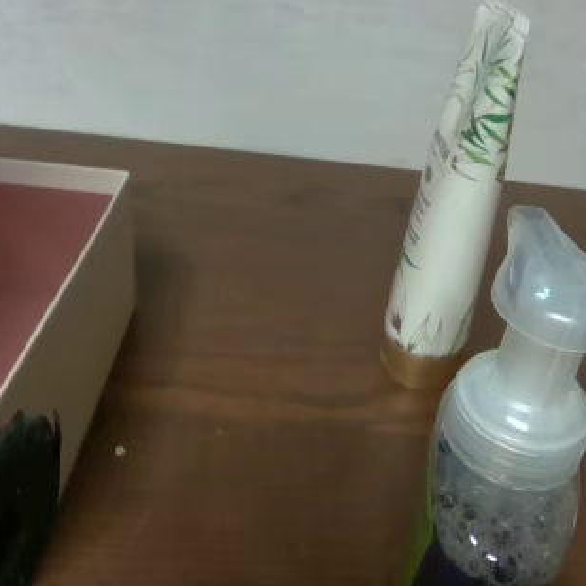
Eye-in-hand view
[request] Which way, left or right, is the wrong direction to pan the camera to centre the bottle at pixel (513,418)?
[reply] Left.
[request] If a ripple spread out evenly in all directions from the camera, which object would it pass second, the bottle at pixel (513,418) or the white leaf-printed tube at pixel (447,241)?
[reply] The white leaf-printed tube.
